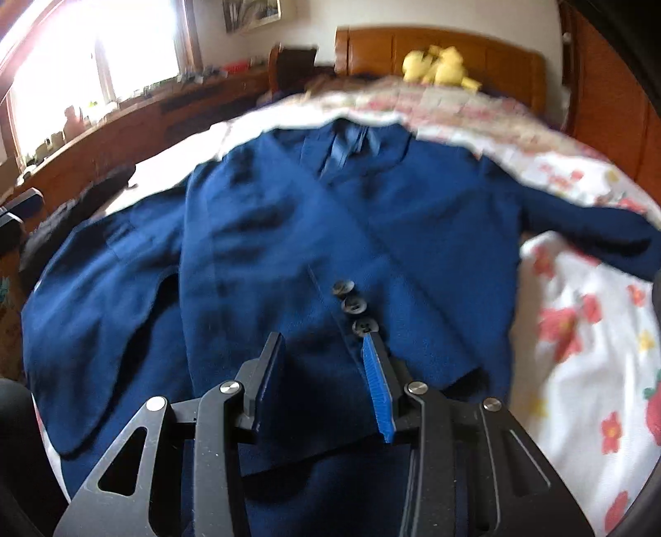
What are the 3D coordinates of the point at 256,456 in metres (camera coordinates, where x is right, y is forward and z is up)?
(-0.030, 0.089, -0.079)

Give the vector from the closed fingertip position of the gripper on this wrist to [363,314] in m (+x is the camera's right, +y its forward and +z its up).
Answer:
(0.019, 0.003, 0.017)

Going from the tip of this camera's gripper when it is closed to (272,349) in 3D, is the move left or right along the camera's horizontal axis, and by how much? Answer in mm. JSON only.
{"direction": "left", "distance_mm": 23}

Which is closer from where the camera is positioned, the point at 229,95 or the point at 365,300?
the point at 365,300

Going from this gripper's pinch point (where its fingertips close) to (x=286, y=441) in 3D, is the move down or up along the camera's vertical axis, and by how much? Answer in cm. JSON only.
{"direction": "down", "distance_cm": 3.6}

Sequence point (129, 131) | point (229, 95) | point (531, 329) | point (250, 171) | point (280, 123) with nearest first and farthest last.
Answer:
point (531, 329) < point (250, 171) < point (280, 123) < point (129, 131) < point (229, 95)

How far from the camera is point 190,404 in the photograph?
0.227 feet

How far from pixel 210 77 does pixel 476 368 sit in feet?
5.855

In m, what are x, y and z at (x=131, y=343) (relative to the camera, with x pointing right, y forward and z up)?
(-0.120, 0.119, -0.041)

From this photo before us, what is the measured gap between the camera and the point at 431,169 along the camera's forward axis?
0.880 feet

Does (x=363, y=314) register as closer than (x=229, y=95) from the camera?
Yes

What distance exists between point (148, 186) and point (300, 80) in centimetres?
115.8

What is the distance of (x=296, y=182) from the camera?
27.6 cm

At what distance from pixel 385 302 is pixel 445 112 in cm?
90.1

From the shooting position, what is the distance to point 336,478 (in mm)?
83

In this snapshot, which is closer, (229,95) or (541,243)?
(541,243)

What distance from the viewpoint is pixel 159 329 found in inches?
5.09

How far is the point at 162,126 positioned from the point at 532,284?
1408 millimetres

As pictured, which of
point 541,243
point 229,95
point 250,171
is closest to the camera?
point 541,243

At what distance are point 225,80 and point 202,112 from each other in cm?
25.9

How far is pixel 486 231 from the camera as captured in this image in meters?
0.174

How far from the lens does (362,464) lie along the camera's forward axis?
0.087m

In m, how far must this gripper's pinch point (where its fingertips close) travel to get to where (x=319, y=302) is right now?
0.027

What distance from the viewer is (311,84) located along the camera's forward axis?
1.093m

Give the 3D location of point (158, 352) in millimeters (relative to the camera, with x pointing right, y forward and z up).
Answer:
(-97, 120, -44)

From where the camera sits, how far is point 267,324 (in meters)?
0.131

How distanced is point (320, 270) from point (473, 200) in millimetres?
159
